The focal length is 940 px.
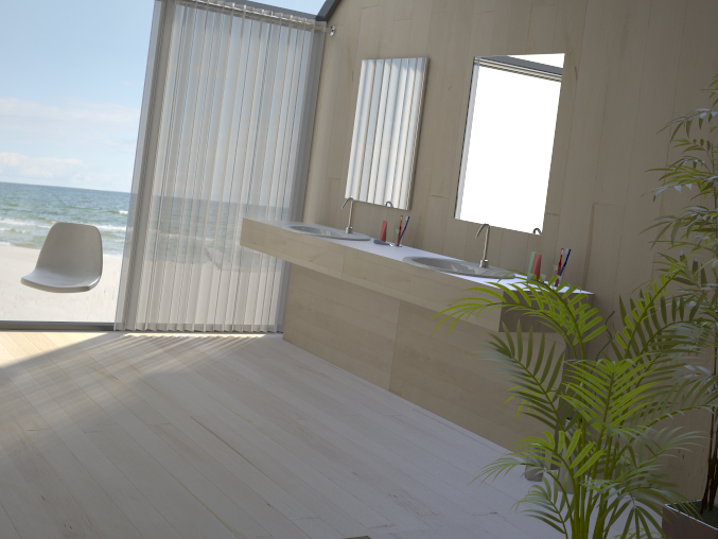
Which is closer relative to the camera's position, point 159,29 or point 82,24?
point 159,29

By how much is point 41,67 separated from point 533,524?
1330cm

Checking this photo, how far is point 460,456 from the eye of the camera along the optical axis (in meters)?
4.24

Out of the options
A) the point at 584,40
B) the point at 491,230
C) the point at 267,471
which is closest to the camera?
the point at 267,471

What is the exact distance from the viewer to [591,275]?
424 centimetres

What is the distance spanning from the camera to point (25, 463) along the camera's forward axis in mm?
3413

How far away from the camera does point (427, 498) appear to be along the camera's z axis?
12.0 ft

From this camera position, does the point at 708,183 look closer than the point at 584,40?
Yes

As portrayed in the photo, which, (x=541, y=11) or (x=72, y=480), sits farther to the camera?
(x=541, y=11)

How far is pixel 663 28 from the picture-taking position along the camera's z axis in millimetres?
3932

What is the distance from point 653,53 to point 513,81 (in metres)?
0.85

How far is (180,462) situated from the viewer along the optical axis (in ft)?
12.0

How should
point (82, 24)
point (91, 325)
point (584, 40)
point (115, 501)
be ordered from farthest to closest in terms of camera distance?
point (82, 24) → point (91, 325) → point (584, 40) → point (115, 501)

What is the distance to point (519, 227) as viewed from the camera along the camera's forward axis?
4.62 meters

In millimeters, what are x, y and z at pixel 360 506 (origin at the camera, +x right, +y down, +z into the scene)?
(0, 839, 3478)

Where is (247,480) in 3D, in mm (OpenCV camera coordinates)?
(-415, 774, 3574)

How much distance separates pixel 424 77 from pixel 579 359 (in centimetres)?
187

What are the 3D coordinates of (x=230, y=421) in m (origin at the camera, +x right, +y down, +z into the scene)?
(-0.57, 0.67, 4.26)

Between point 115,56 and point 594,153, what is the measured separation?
40.8 feet

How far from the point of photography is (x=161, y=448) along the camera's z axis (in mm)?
3781

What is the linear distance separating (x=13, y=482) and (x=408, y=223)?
9.04ft

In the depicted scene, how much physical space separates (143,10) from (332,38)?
1010 cm

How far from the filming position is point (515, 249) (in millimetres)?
4632
